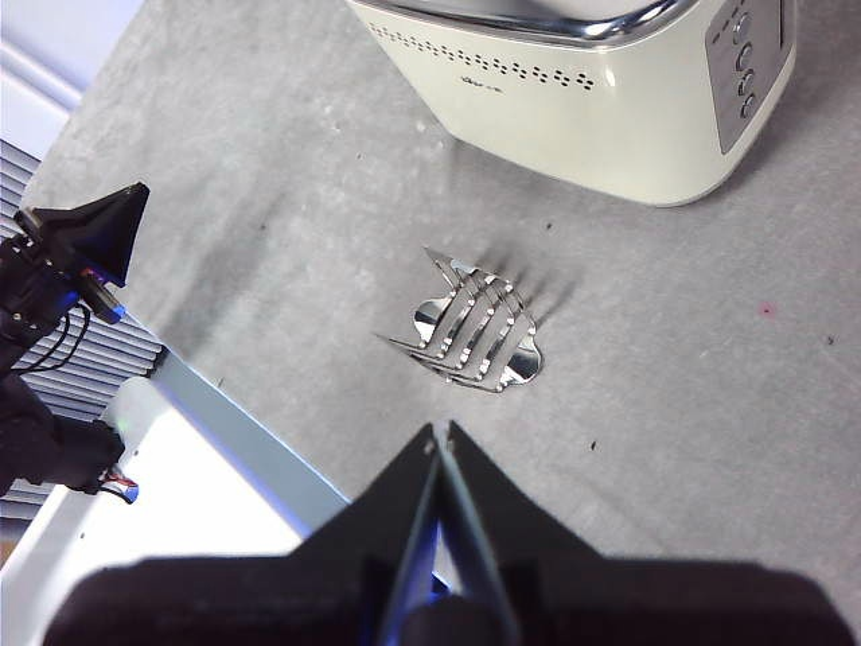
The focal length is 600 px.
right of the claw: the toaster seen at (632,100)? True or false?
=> true
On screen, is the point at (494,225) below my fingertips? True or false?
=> false
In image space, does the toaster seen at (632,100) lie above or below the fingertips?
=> above
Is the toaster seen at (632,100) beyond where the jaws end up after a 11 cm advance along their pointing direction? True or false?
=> true
